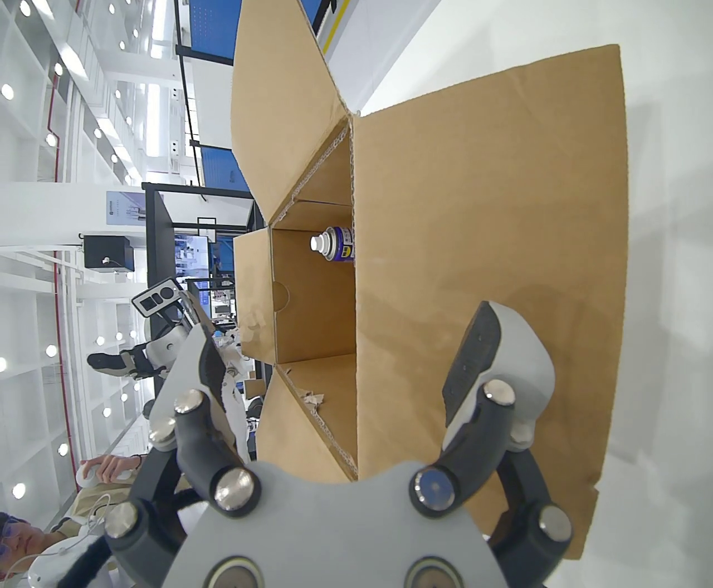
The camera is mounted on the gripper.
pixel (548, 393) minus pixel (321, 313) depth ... -15.3in
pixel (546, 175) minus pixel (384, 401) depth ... -2.0in
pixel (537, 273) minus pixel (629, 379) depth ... -2.1in
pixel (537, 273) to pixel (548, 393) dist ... 2.0in
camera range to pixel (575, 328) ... 3.8in
